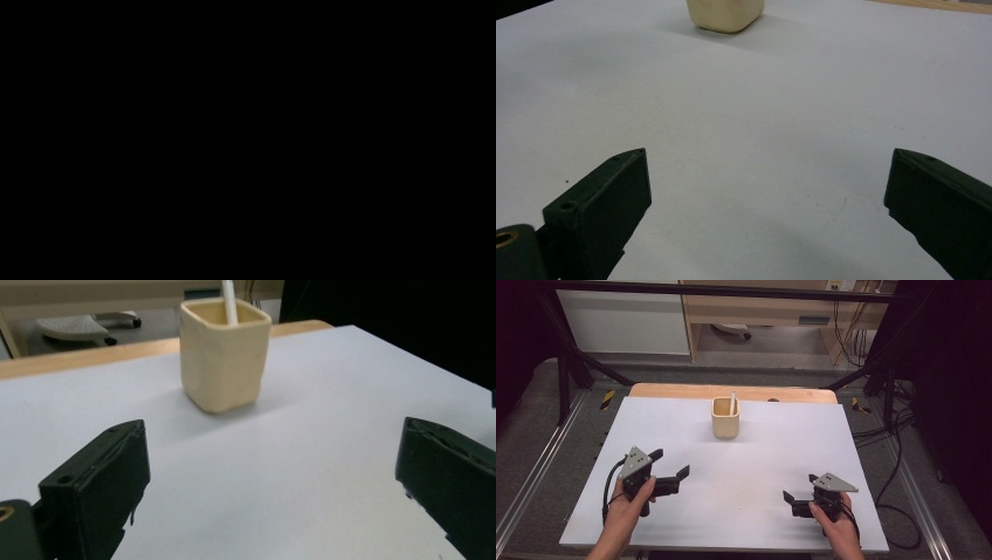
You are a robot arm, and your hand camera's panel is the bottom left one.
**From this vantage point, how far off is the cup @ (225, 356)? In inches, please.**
11.0 in

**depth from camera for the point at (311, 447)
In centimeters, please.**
31.1 cm

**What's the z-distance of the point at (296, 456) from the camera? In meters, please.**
0.298 m

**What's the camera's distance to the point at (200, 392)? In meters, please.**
0.315 m

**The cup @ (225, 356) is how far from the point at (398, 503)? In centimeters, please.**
21.7 cm

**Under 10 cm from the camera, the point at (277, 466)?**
No

